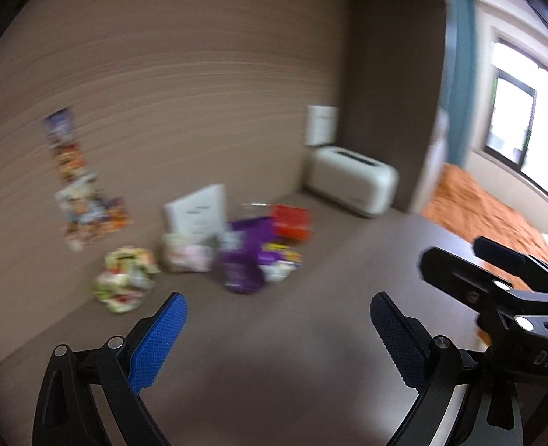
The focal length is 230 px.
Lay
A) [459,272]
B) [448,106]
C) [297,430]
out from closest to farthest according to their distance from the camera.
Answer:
[459,272], [297,430], [448,106]

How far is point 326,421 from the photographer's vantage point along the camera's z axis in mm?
148

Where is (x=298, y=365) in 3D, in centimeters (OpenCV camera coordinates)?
(2.6, 14.6, 20.1)

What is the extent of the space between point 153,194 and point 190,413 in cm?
25.5

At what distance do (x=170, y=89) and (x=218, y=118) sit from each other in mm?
83

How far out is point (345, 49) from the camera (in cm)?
38.0

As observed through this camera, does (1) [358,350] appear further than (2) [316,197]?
No

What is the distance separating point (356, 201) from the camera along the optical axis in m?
0.421

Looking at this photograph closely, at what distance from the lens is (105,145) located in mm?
186

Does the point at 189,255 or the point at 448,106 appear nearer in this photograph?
the point at 189,255

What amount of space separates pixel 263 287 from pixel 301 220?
0.116 meters

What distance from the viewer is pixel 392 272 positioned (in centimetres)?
31.3

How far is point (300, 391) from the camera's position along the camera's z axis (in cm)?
17.7

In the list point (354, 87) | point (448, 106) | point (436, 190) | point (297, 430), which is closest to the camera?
point (297, 430)

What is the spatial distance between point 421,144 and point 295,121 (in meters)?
0.259

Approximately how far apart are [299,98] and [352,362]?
415mm

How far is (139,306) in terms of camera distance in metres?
0.242

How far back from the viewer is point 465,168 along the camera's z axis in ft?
5.365

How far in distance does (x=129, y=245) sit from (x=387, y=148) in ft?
1.663

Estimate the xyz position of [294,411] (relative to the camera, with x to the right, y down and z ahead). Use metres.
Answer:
(0.019, 0.176, 0.159)

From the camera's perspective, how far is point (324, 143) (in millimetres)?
482

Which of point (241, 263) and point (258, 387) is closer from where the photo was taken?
point (258, 387)

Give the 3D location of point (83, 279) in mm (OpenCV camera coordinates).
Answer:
(-254, 71, 216)
